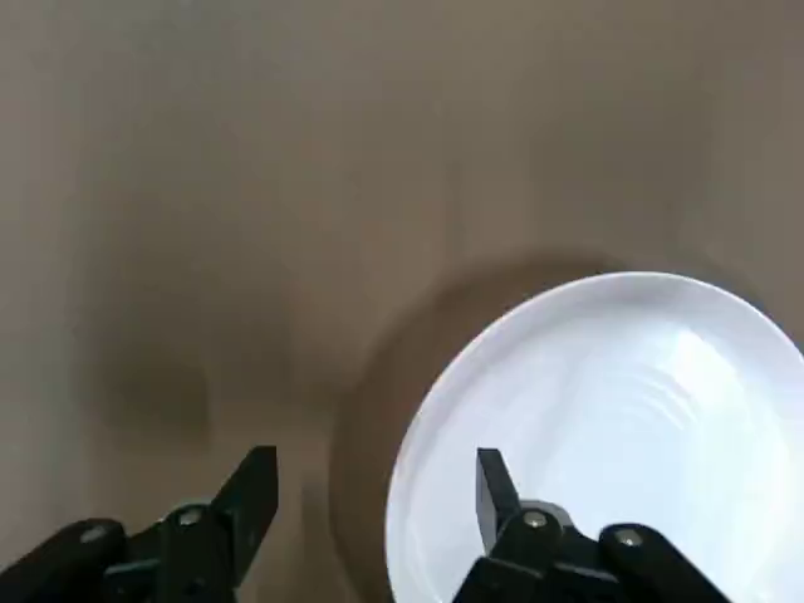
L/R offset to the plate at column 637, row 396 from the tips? right: 10.1 cm
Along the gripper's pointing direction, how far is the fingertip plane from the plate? 4.1 cm
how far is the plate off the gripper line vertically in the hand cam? up: 1.1 cm
